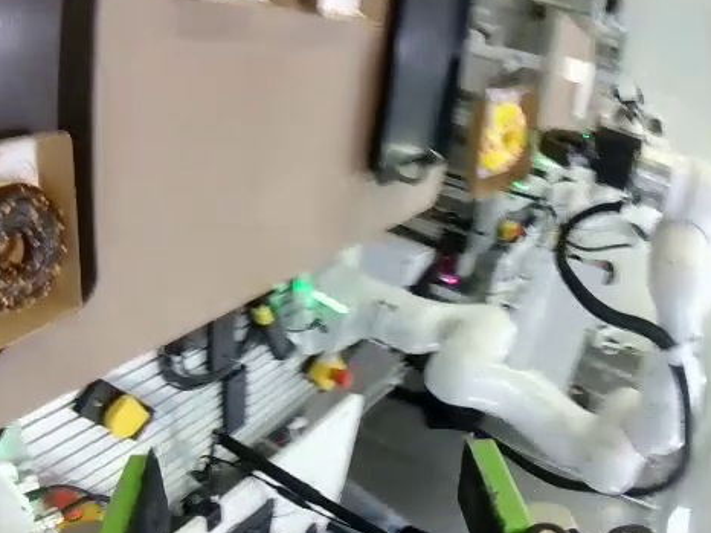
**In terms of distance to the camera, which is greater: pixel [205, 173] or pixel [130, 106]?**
It would be pixel [205, 173].

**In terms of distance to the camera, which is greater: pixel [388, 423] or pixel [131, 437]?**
It would be pixel [388, 423].

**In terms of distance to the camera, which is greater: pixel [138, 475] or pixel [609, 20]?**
It would be pixel [609, 20].

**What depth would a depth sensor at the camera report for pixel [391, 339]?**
The camera is 105.5 cm from pixel [391, 339].

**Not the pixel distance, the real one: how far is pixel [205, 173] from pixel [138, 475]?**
Estimated: 44.6 cm.

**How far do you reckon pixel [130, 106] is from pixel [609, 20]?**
Estimated: 328.4 cm.

